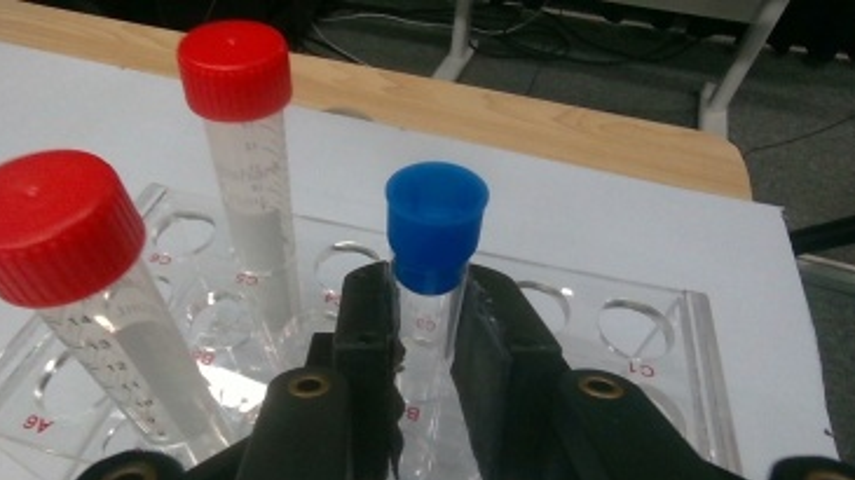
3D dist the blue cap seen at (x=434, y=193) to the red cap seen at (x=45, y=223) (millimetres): 49
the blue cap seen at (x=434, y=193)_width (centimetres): 1.2
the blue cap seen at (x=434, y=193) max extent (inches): 0.7
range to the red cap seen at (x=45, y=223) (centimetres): 6.1
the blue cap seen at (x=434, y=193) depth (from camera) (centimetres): 6.8
